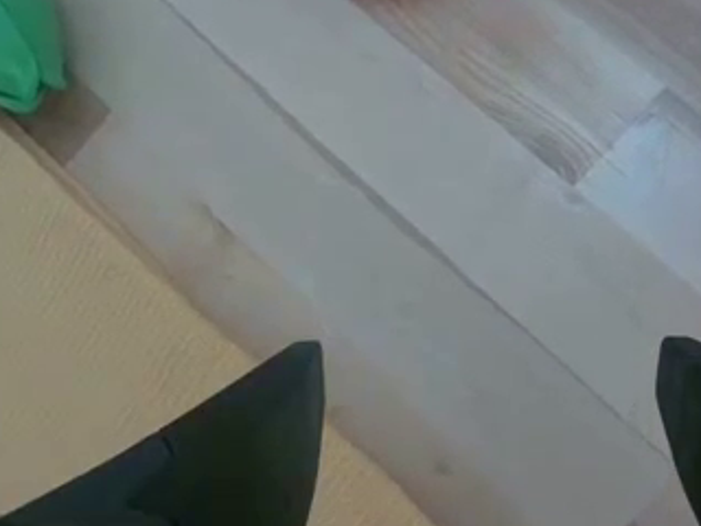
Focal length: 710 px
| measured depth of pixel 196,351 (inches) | 9.4 |
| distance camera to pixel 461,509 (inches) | 8.7 |
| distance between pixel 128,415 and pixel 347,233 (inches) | 3.7 |
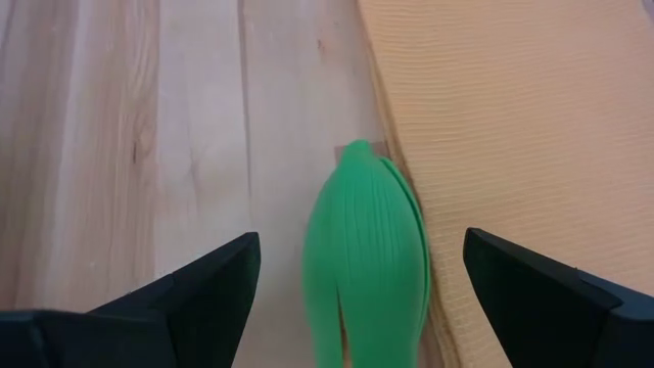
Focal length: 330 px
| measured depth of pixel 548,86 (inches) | 7.1 |
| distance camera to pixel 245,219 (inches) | 6.1 |
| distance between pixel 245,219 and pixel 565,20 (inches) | 8.6 |
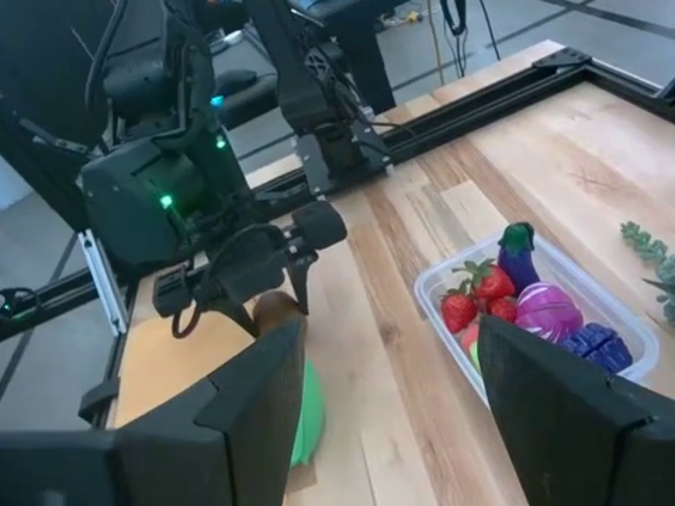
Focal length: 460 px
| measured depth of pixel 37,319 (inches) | 28.6 |
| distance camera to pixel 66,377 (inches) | 79.2 |
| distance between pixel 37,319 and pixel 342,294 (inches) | 20.7 |
